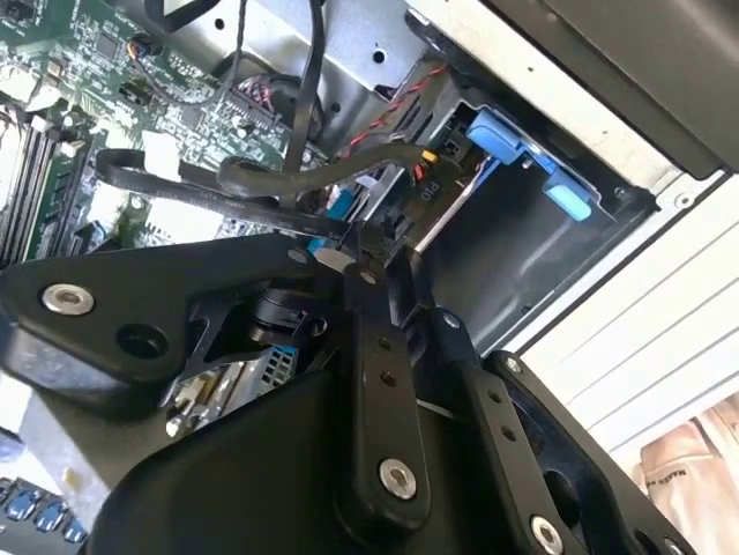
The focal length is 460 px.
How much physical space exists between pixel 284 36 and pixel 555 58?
19.5 centimetres

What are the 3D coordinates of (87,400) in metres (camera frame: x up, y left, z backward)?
(-0.018, 0.040, -0.065)

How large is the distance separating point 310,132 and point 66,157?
0.156 metres

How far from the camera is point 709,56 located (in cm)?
11.5

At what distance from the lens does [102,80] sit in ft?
0.908

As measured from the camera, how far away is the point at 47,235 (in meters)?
0.319

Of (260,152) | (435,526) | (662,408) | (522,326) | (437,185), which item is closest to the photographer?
(435,526)

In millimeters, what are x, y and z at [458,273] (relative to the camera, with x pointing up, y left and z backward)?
(2, -48, -245)

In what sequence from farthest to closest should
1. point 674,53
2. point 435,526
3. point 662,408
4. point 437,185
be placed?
point 662,408 > point 437,185 > point 674,53 > point 435,526

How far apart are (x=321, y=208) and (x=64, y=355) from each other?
0.585 feet

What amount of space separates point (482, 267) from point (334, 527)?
0.180m

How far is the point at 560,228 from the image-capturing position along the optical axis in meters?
0.187

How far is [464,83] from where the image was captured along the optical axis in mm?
151

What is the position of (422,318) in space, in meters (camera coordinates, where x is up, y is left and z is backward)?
(-0.011, -0.014, -0.122)

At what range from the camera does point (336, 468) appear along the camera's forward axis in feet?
0.226

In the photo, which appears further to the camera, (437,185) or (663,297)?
(663,297)

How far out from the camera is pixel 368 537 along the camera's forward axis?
61mm

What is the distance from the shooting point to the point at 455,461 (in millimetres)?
81

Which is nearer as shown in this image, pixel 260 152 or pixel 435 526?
pixel 435 526

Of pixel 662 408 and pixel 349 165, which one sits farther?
pixel 662 408

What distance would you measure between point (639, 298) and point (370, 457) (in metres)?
0.346

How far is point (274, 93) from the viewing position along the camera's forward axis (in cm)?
26.7

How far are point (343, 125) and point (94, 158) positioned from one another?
17.0 centimetres
